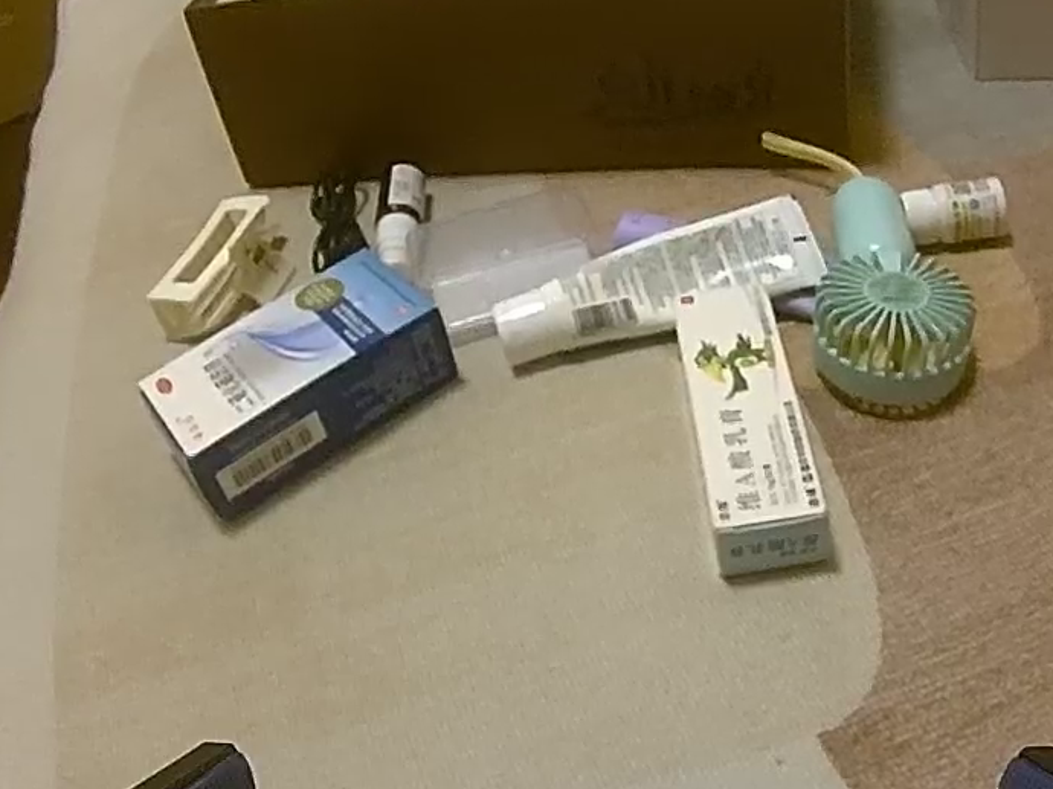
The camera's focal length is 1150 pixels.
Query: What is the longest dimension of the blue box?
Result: 4.7 inches
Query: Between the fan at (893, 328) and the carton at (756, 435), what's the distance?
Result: 2.7 inches
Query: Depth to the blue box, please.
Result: 17.1 inches
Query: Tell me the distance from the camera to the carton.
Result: 15.9 inches
